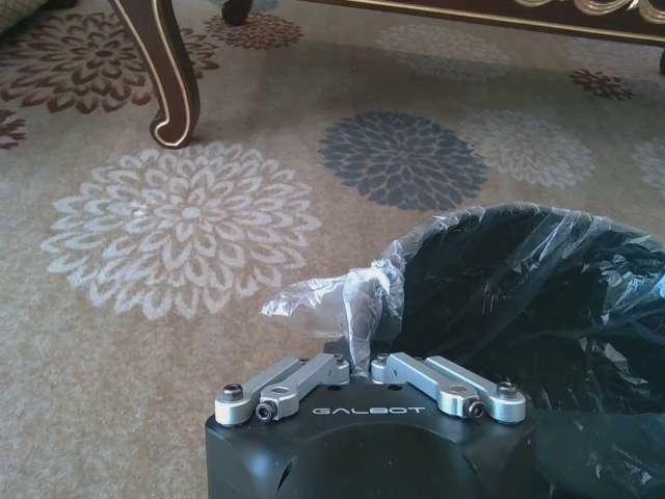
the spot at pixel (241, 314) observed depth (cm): 60.4
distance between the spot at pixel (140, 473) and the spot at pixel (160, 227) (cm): 39.1
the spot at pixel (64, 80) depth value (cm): 97.6
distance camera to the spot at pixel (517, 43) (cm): 150.2
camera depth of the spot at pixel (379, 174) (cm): 86.9
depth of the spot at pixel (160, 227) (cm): 70.0
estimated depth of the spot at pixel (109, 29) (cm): 118.1
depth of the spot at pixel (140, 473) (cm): 45.2
